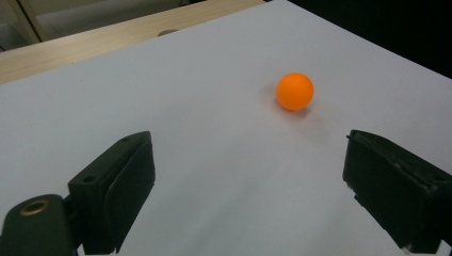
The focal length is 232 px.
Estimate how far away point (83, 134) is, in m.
0.211
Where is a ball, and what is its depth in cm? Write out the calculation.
Pixel: (294, 92)
Edge pixels: (294, 73), (294, 112)
Span in the image = 112 - 73 = 39 px
Real span ≈ 4.2 cm
Distance from the camera = focal length · real span / span in the image = 232 · 4.2 / 39 = 25.0 cm
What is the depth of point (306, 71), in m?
0.313
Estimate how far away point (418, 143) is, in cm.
25.1
